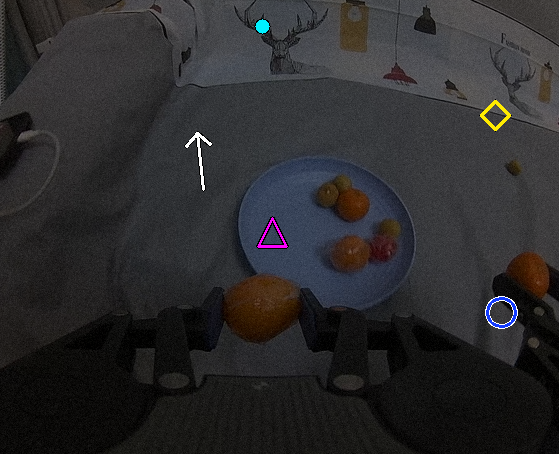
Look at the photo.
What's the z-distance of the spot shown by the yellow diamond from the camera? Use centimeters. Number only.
51.7

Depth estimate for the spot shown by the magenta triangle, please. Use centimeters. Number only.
33.2

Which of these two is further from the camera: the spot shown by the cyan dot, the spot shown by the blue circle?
spot shown by the cyan dot

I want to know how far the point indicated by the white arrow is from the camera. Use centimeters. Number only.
42.6

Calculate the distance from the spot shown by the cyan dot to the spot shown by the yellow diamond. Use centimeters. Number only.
55.7

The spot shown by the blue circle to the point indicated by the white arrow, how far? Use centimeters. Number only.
49.4

